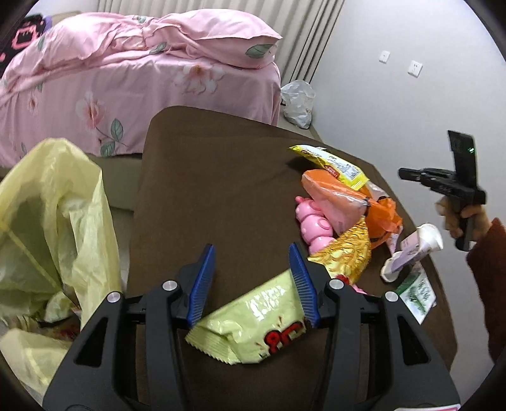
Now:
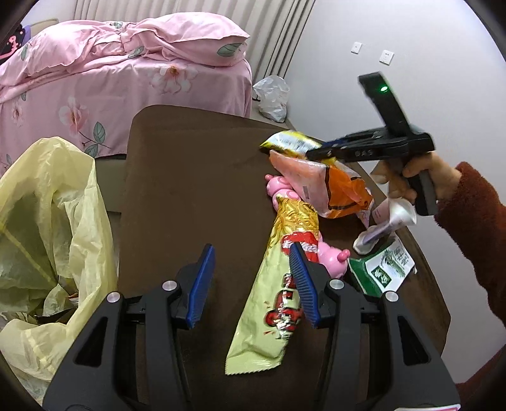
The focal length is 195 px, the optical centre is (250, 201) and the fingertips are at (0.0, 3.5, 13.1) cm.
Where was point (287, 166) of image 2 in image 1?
[320, 192]
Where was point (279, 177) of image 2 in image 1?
[310, 201]
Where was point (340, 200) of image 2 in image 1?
[375, 232]
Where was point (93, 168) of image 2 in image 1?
[100, 177]
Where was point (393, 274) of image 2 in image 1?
[415, 311]
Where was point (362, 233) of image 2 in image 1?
[389, 260]
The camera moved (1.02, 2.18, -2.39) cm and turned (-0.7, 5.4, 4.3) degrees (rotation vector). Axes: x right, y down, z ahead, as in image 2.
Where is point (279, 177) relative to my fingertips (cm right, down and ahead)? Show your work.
Same point in image 1: (310, 201)
Lens distortion: small
Corrected for the turn = (310, 201) rotated by (0.7, -5.4, -4.3) degrees = (290, 195)
Disparity in y = 195 - 177 = 18 px
Pixels from centre = 195 - 201 = -6 px
Depth = (focal length × move down - pixels from centre × move ahead) / disparity = (195 × 2.18 - (-6) × (-2.39)) / 18 = (425.1 - 14.34) / 18 = 410.76 / 18 = 22.8 cm
Right of the camera = (x - centre x) × depth / focal length = (279 - 250) × 22.8 / 195 = 3.4 cm
Down from the camera = (y - centre y) × depth / focal length = (177 - 201) × 22.8 / 195 = -2.8 cm
Offset = (right, down, depth) - fingertips = (3.4, -2.8, 22.8) - (0.0, 3.5, 13.1) = (3.4, -6.3, 9.7) cm
Between the fingers? no
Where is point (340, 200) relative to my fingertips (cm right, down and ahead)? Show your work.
Same point in image 1: (375, 232)
Lens distortion: too large to triangulate
Depth ≈ 20.5 cm
Right of the camera ≈ 10.2 cm
Down from the camera ≈ -0.2 cm
Offset = (right, down, depth) - fingertips = (10.2, -0.2, 20.5) - (0.0, 3.5, 13.1) = (10.2, -3.7, 7.4) cm
Between the fingers? no
